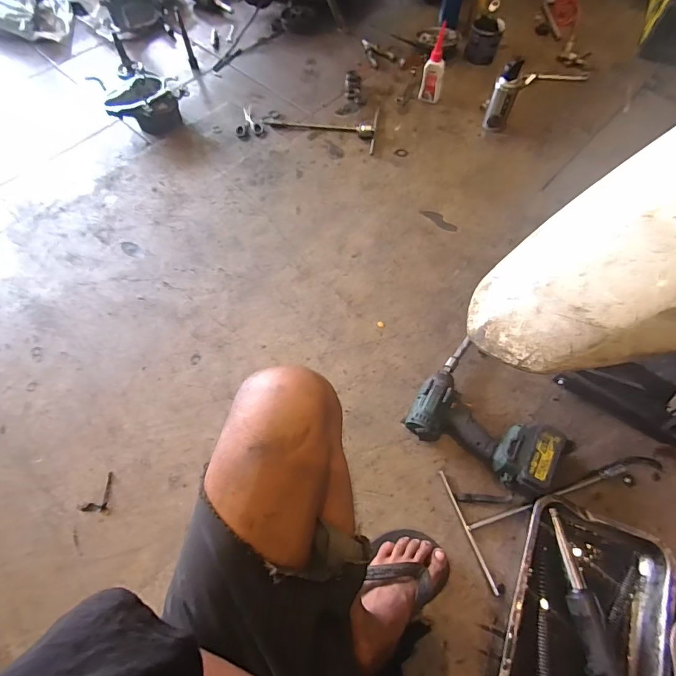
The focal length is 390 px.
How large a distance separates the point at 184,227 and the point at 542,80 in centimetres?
122.8

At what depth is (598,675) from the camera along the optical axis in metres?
0.524

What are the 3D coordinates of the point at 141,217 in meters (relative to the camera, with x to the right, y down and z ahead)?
(-0.508, -0.313, 0.998)

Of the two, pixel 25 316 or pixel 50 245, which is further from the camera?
pixel 50 245

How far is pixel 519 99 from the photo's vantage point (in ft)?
4.157

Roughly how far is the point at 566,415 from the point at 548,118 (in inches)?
37.47

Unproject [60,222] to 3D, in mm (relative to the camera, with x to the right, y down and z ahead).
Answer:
(-716, -297, 994)

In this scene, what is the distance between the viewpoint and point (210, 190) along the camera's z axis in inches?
40.23

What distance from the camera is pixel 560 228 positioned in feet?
0.728

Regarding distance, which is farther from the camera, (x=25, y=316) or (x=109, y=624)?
(x=25, y=316)

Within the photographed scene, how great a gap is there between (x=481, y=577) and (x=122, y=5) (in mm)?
1979

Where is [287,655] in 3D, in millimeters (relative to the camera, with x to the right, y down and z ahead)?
(-45, 284, 345)

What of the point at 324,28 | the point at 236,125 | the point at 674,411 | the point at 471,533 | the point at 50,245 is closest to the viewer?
the point at 674,411

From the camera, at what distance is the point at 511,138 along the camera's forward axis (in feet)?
3.691

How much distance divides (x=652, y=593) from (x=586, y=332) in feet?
2.169

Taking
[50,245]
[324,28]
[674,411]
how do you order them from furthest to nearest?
[324,28] > [50,245] > [674,411]

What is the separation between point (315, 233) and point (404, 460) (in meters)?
0.567

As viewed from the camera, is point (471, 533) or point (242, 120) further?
point (242, 120)

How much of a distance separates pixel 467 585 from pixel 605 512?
273 mm

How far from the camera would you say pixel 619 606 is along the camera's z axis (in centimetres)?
58.9

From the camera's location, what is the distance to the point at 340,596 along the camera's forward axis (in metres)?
0.380

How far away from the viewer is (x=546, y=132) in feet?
3.744

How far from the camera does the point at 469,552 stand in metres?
0.641
